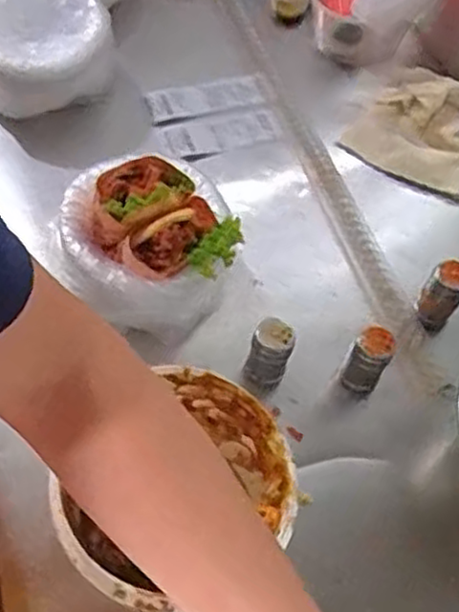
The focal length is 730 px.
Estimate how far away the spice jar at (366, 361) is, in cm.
74.5
